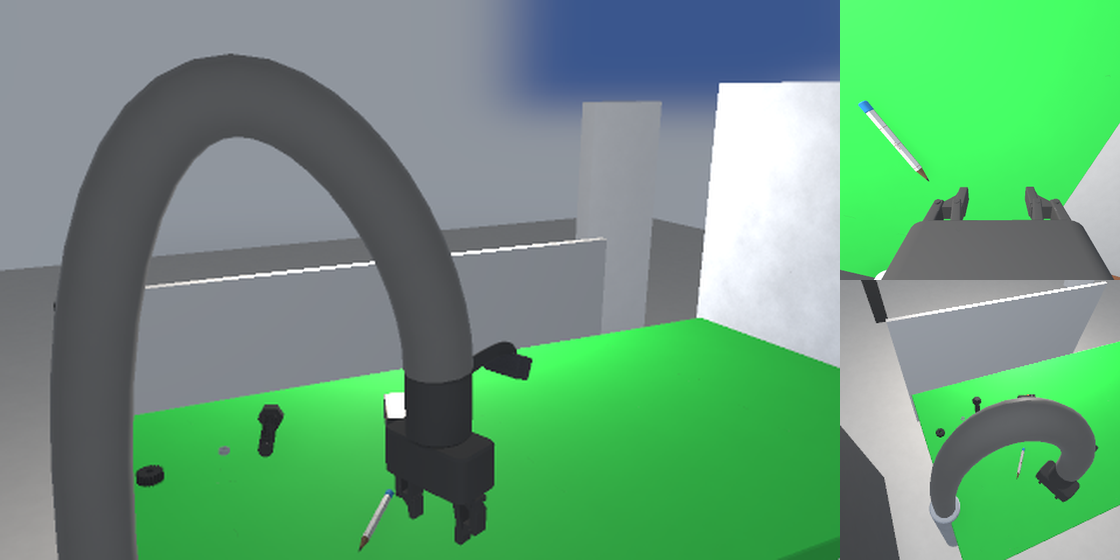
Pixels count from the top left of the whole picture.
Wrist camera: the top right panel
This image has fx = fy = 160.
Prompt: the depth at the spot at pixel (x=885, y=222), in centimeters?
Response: 26.0 cm

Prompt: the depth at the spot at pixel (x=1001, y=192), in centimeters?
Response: 22.2 cm

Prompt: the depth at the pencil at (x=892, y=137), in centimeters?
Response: 19.9 cm

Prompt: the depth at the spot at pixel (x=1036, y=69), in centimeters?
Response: 16.5 cm

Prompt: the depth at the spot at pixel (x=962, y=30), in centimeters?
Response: 16.1 cm

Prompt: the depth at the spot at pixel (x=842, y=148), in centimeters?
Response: 22.0 cm

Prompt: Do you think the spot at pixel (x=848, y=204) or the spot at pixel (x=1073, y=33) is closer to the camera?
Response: The spot at pixel (x=1073, y=33)

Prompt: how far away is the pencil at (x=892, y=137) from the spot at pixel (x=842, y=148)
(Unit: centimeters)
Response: 7.3 cm

